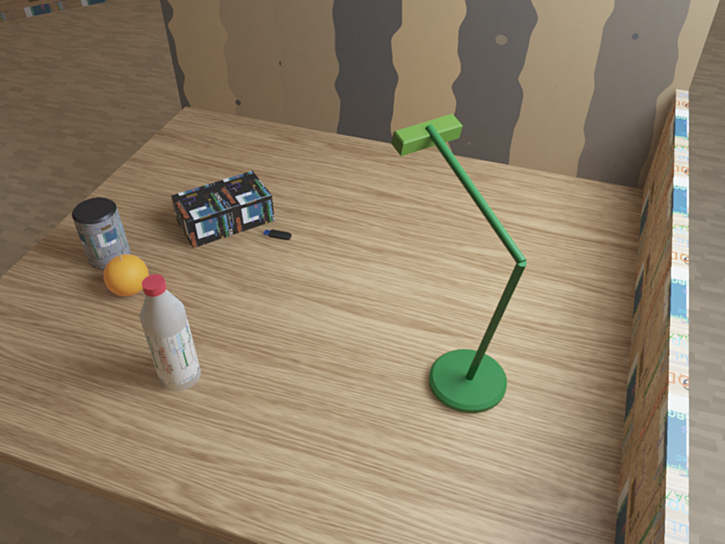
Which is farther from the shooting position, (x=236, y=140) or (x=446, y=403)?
(x=236, y=140)

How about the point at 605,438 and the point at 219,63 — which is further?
the point at 219,63

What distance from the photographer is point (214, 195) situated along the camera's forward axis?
1.274 m

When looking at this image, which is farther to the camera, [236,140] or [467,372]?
[236,140]

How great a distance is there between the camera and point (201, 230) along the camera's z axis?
1.243 m

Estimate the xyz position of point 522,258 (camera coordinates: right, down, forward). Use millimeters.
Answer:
(183, -15, 787)

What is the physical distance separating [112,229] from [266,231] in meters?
0.270

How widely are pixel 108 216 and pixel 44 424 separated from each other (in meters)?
0.359

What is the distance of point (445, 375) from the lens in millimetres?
1014

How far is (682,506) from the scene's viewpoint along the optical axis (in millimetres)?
641

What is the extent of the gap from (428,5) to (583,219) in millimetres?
501

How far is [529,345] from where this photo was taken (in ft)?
3.546

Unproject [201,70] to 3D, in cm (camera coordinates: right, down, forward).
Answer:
(-36.8, -45.9, 156.4)

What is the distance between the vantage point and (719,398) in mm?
1798

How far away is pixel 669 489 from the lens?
2.145 feet

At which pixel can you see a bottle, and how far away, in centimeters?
(168, 336), 94.0 centimeters

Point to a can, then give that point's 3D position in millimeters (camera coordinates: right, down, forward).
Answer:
(100, 230), at (-442, -69, 1158)

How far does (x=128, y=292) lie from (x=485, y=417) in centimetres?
61.1

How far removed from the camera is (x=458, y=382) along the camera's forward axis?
1.005 meters
